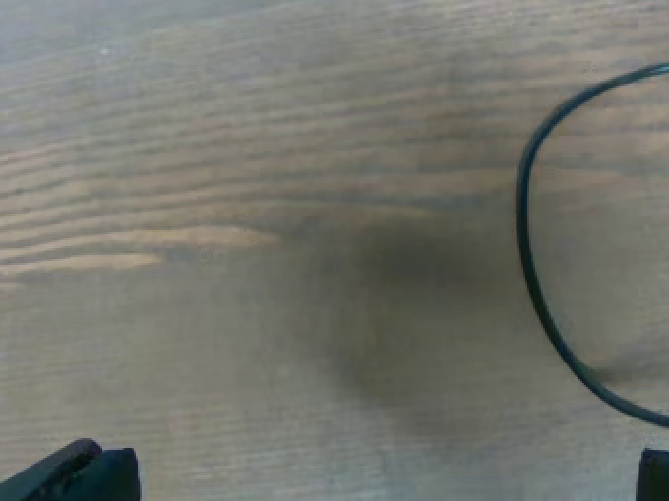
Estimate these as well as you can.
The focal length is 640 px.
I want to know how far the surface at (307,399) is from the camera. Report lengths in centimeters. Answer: About 28.1 cm.
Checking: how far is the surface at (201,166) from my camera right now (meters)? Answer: 0.335 m.
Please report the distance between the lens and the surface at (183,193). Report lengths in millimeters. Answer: The surface at (183,193) sits about 332 mm away.
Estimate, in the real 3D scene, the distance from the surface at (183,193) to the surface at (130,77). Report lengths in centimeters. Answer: Best guess: 8.5 cm.
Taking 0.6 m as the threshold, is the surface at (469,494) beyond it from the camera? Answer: nope
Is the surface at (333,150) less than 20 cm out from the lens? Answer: nope
